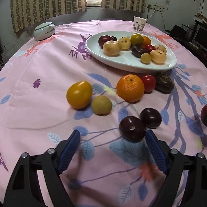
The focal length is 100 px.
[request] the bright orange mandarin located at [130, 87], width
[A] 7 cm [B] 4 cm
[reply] [B] 4 cm
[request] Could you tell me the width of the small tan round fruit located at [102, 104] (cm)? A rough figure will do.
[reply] 3 cm
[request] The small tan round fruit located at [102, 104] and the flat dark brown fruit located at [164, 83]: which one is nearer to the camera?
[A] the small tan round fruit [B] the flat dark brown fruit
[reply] [A] the small tan round fruit
